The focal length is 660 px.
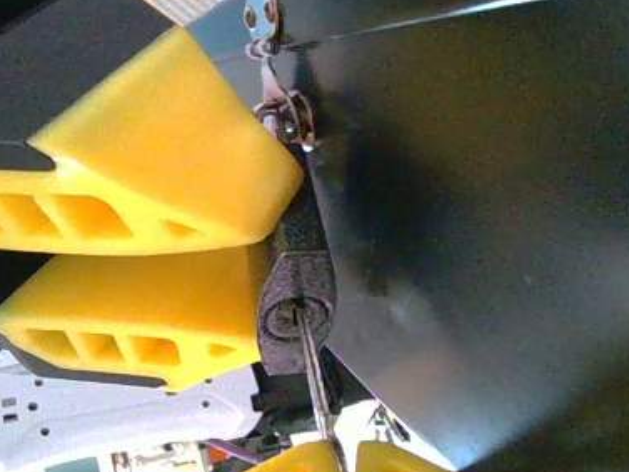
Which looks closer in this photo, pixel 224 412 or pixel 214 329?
pixel 214 329

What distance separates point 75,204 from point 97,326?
35mm

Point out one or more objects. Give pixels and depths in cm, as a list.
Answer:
- small silvery fitting (257, 10): 12.9 cm

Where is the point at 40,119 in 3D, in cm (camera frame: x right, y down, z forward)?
(-4.1, -1.8, 9.9)

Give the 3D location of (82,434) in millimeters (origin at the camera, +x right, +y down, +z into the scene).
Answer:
(-152, 130, 435)

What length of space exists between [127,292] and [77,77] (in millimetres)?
49

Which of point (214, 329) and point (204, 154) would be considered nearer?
point (204, 154)

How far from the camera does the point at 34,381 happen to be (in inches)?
17.17

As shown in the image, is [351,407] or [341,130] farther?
[351,407]

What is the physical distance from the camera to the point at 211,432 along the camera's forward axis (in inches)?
19.33

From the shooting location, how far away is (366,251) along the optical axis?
0.396ft

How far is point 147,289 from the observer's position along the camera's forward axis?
0.14 meters

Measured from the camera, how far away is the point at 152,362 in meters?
0.14

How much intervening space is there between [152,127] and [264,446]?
1.523ft

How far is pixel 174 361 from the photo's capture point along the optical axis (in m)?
0.14

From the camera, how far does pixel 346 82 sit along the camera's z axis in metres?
0.11

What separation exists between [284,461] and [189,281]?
0.06 metres

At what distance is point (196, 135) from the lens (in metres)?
0.11
